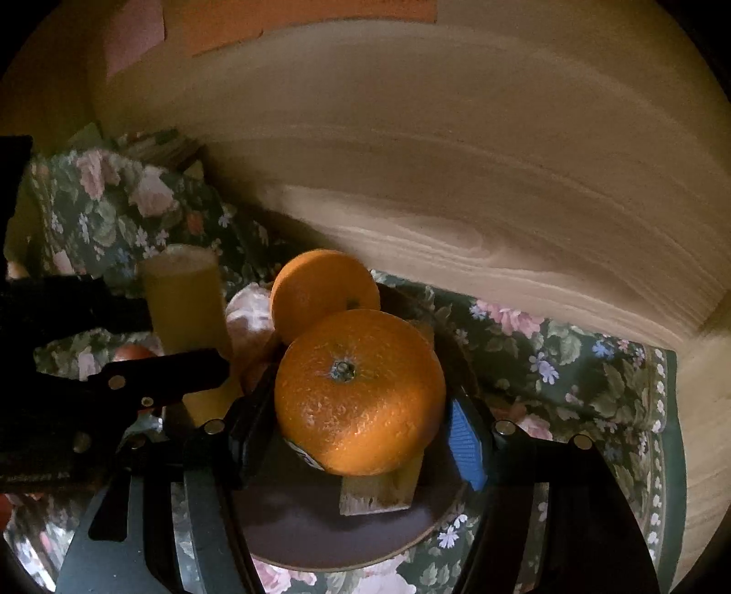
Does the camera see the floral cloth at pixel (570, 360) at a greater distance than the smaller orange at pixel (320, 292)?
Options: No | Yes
Yes
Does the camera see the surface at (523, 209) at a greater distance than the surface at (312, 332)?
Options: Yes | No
Yes
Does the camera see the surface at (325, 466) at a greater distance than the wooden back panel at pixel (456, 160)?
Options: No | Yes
No
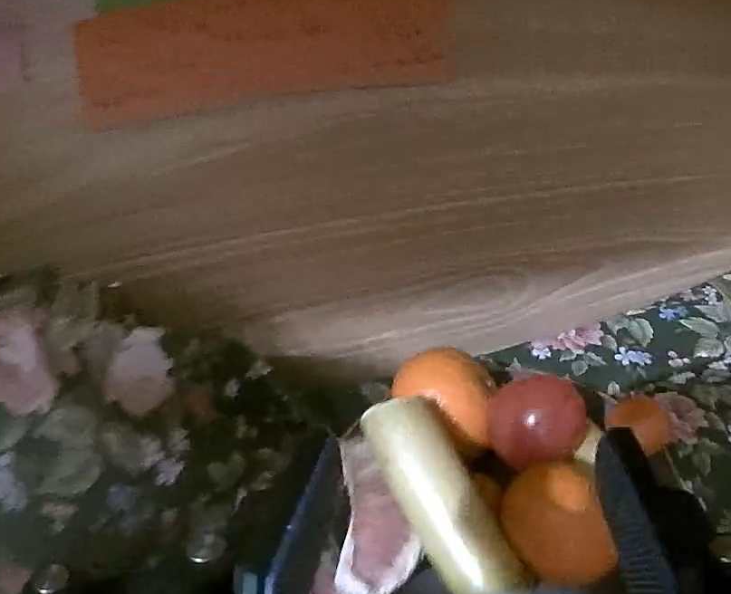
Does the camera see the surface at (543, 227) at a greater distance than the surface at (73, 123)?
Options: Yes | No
Yes
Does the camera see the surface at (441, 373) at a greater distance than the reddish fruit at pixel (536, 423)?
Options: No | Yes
Yes
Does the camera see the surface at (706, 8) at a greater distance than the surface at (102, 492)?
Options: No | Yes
Yes
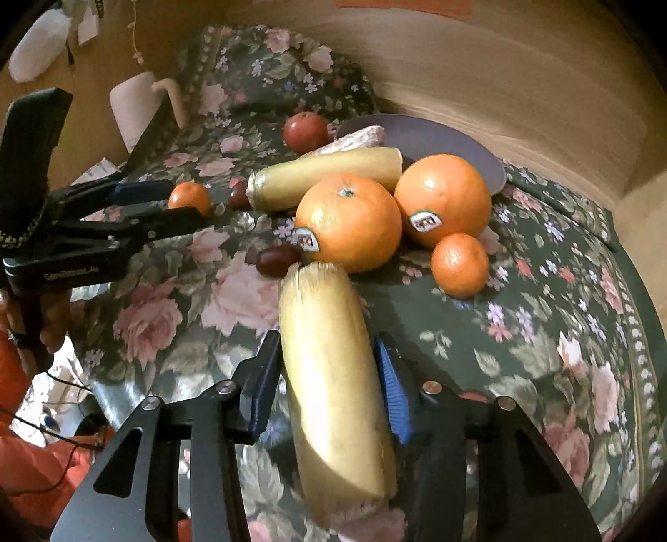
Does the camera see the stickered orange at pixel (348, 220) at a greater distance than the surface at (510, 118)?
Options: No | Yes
No
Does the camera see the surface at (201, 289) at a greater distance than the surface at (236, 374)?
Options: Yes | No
Yes
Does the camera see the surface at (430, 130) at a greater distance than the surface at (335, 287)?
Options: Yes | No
Yes
